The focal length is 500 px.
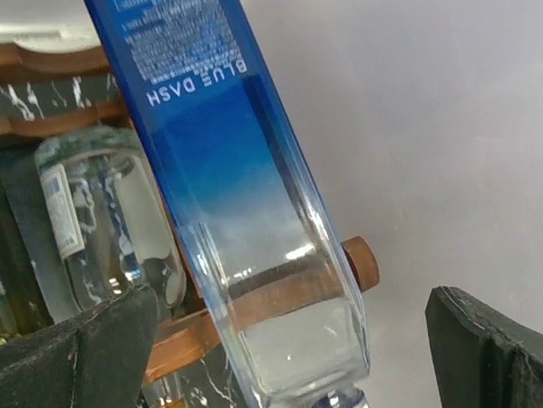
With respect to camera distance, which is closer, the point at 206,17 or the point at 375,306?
the point at 206,17

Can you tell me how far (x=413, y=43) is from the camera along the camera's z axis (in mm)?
328

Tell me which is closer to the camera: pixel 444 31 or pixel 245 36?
pixel 245 36

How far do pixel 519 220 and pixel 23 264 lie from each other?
0.344 meters

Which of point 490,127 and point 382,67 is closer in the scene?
point 490,127

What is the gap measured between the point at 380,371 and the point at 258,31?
1.052 feet

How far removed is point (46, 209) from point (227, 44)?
31.2cm

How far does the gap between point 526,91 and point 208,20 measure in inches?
7.06

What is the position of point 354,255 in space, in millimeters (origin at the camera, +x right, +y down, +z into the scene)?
(44, 27, 256)

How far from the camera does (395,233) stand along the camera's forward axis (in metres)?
0.375

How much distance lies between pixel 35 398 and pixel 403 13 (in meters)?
0.317

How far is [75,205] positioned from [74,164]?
0.033 meters

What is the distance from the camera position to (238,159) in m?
0.206

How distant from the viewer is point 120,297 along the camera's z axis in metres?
0.132

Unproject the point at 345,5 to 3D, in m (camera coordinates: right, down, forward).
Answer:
(0.055, -0.145, 0.371)

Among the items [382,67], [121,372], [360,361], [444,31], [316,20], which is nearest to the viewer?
[121,372]

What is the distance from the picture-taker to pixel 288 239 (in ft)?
0.674

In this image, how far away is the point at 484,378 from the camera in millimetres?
96

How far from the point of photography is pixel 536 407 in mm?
73

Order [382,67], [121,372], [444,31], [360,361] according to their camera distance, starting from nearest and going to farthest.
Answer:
[121,372]
[360,361]
[444,31]
[382,67]

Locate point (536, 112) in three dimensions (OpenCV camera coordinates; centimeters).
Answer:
(14.8, -5.1, 26.9)

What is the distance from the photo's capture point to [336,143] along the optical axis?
0.407 meters

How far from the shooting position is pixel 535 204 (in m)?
0.280
